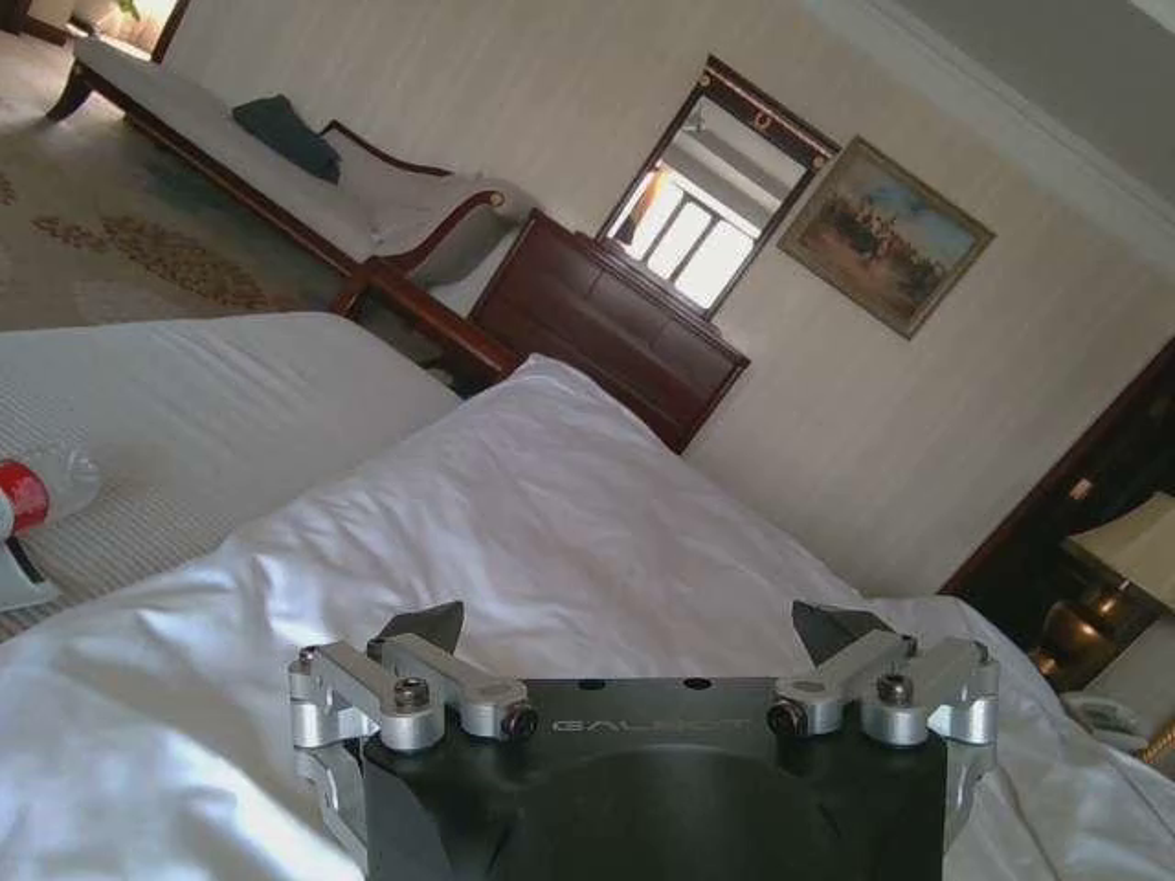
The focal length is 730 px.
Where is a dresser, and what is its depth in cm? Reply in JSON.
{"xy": [564, 298], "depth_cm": 320.6}
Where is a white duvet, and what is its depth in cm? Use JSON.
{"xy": [597, 560], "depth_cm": 89.7}
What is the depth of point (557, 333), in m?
3.239
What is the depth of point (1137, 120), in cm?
283.2
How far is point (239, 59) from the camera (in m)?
3.571
